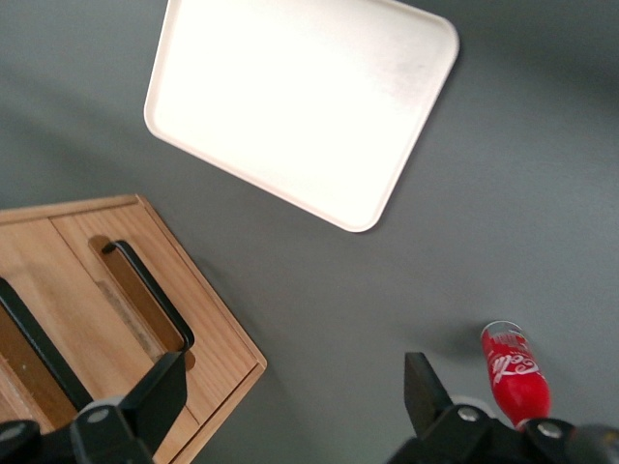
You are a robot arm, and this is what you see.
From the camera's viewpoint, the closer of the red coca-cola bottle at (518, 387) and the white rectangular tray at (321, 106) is the red coca-cola bottle.
